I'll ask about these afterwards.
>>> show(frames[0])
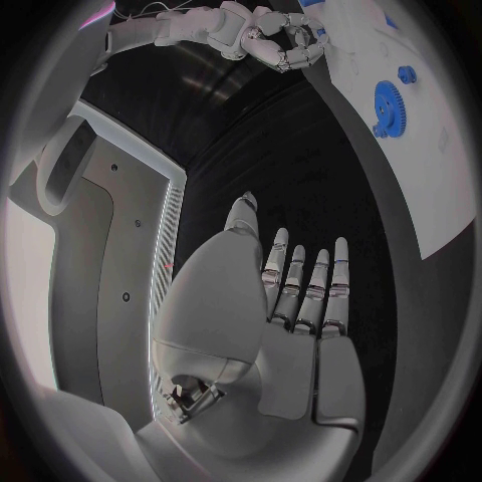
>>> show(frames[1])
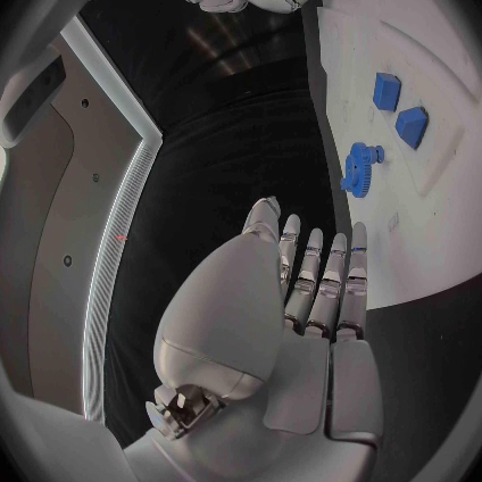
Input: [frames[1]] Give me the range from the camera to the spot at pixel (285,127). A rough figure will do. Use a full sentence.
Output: The spot at pixel (285,127) appears at a camera distance of 0.8 meters.
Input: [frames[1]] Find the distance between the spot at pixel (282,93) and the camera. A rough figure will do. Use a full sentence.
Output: The spot at pixel (282,93) lies at roughly 0.9 meters from the camera.
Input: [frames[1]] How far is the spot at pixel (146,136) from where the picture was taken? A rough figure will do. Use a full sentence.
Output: The spot at pixel (146,136) appears at a camera distance of 1.4 meters.
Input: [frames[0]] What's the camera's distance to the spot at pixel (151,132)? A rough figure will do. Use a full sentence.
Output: The spot at pixel (151,132) lies at roughly 1.1 meters from the camera.
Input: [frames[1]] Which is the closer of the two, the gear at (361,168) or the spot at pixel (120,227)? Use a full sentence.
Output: The nearer to the camera, of the gear at (361,168) and the spot at pixel (120,227), is the gear at (361,168).
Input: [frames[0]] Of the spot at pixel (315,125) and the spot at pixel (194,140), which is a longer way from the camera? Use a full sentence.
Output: Between the spot at pixel (315,125) and the spot at pixel (194,140), the more distant from the lens is the spot at pixel (194,140).
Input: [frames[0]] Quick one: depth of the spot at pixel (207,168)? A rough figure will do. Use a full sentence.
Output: The spot at pixel (207,168) has a depth from the camera of 1.3 meters.
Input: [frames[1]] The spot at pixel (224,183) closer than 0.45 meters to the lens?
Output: no
